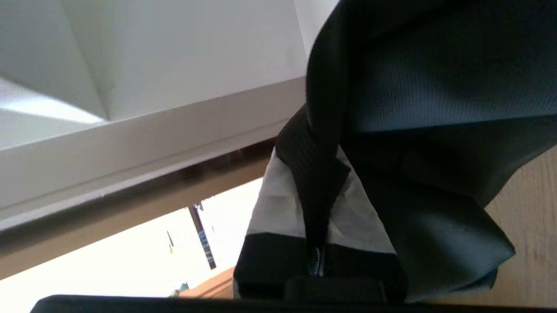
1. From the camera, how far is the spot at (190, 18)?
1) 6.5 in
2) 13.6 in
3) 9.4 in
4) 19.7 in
4)
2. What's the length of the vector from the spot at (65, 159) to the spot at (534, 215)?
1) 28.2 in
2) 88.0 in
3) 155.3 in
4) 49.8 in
1)
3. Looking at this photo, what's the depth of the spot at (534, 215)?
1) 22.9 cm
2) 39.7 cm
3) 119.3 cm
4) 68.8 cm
2)
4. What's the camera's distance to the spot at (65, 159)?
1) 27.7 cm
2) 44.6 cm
2)
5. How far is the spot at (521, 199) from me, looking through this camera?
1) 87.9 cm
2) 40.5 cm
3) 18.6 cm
2)
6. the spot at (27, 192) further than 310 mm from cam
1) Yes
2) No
1)
